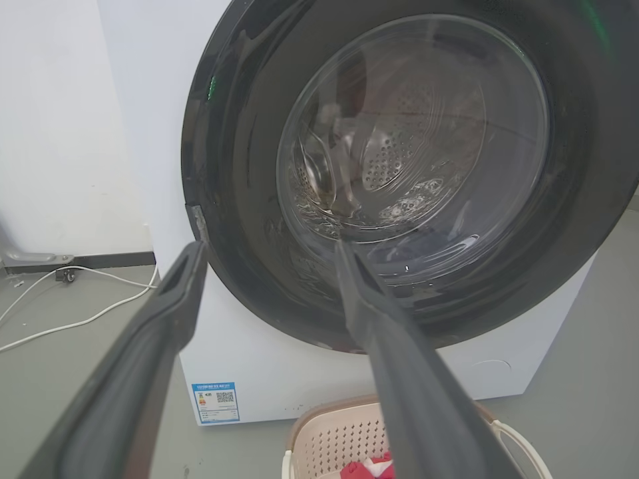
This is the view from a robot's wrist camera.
From the basket @ (334, 435), how far is the spot at pixel (554, 458)? -> 38.6 cm
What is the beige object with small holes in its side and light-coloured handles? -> It is a laundry basket.
Can you tell how far the basket @ (334, 435) is from the camera? -> 51.0 cm
What is the Euclidean distance between the spot at pixel (343, 185) and the spot at pixel (632, 372)? -> 78.2 cm
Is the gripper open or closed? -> The gripper is open, with a gap between its two fingers.
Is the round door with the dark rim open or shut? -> The round door is shut.
Out of the spot at pixel (292, 99) and the spot at pixel (343, 185), which is closer in? -> the spot at pixel (292, 99)
